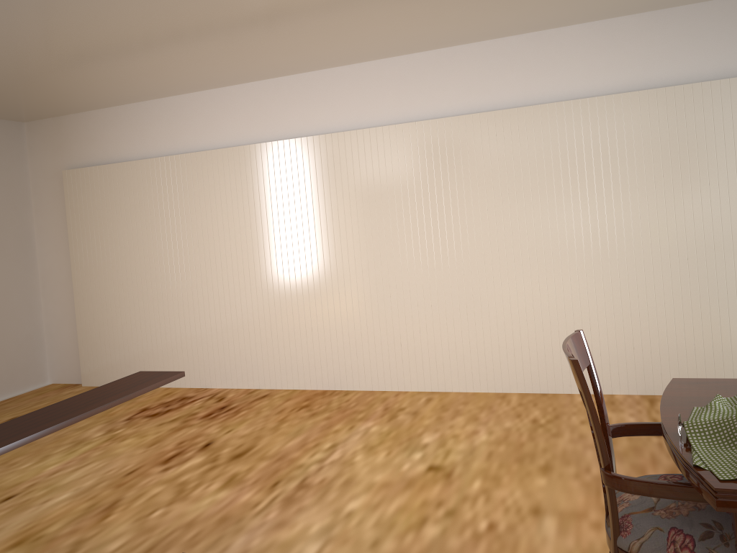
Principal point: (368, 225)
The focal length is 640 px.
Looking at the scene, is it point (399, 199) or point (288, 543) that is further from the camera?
point (399, 199)

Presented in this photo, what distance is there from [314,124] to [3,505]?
3123 millimetres

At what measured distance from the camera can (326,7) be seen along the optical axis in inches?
136

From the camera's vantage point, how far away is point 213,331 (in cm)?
523

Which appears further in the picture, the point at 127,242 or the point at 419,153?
the point at 127,242

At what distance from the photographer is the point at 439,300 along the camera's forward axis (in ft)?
14.9

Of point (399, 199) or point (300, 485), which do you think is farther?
point (399, 199)

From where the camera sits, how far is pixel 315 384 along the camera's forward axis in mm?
4923

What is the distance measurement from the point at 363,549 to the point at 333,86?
331 cm

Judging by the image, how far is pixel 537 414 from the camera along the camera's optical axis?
12.8 ft

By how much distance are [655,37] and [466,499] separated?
3.05m

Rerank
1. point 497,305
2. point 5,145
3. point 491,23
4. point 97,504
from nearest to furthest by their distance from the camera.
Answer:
point 97,504 < point 491,23 < point 497,305 < point 5,145

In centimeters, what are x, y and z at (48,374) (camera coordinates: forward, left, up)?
(596, 300, -140)

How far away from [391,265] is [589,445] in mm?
1861

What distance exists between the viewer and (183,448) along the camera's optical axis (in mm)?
3851

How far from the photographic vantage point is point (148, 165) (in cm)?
538

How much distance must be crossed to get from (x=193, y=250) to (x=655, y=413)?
3600 millimetres

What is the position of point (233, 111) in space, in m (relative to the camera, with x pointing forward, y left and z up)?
(5.15, 1.09, 0.92)

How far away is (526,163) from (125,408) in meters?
3.49

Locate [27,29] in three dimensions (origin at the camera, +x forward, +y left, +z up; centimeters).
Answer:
(340, 182, 105)

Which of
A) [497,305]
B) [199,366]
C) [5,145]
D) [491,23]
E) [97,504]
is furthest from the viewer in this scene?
[5,145]

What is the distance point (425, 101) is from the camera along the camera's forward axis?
15.1 feet

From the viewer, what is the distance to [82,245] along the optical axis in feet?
18.6
